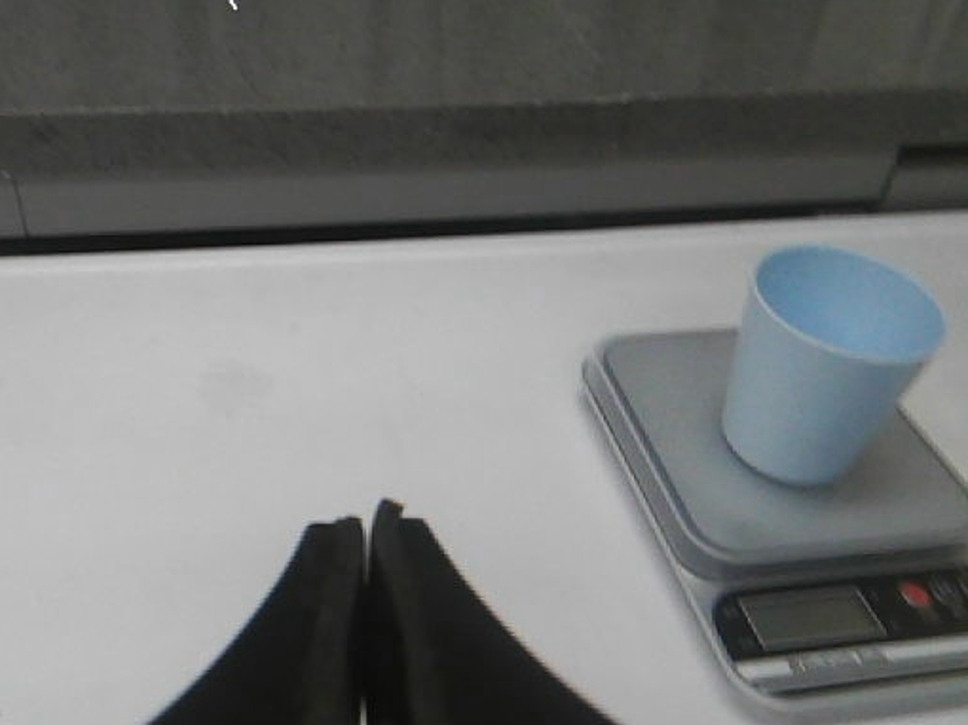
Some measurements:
(1) Tell me how long the cup at (841, 331) is, end to end. Measure in cm.
Solution: 10.2 centimeters
(2) Distance of the cup at (841, 331) from the lens (cm)?
Solution: 42.4 centimeters
